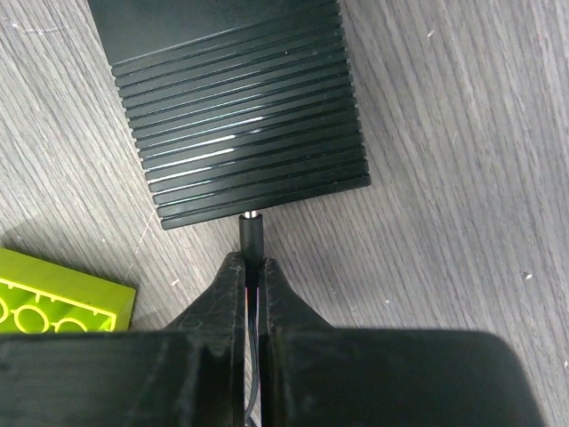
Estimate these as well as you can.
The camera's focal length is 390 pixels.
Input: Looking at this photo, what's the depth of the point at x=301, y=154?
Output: Roughly 10.9 cm from the viewpoint.
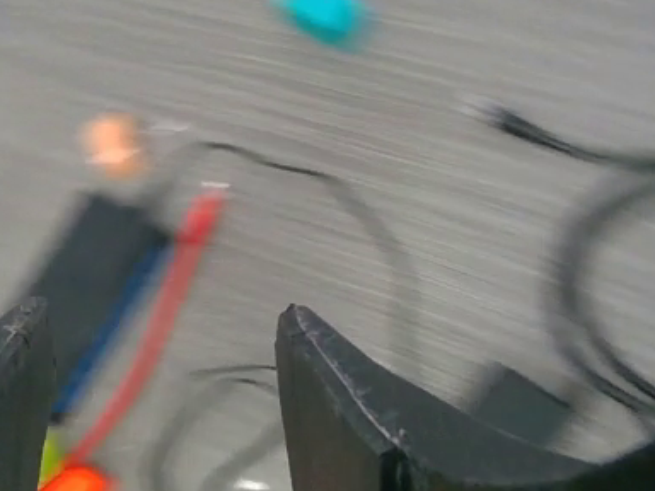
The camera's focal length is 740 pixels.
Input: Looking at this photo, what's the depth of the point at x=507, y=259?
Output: Roughly 43.1 cm from the viewpoint.
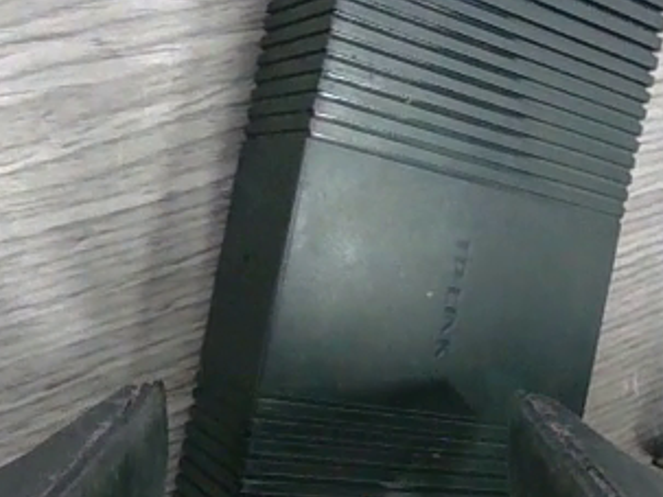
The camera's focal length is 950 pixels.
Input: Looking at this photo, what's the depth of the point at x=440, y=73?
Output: Roughly 15.2 cm from the viewpoint.
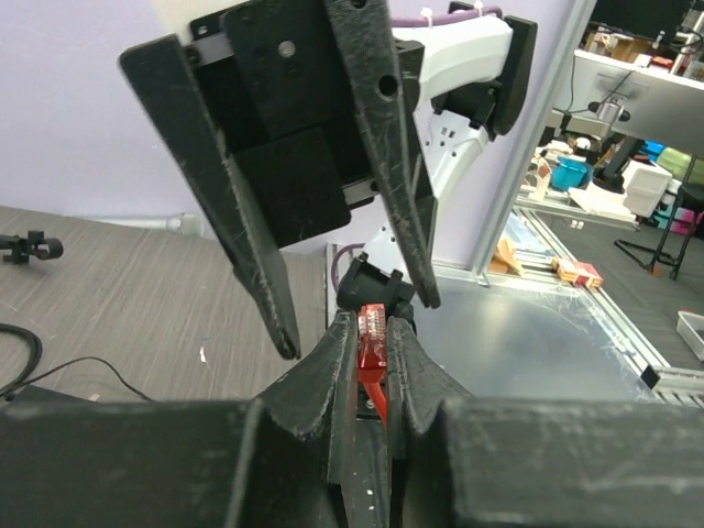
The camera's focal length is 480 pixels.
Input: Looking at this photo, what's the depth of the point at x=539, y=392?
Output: Roughly 66.0 cm from the viewpoint.
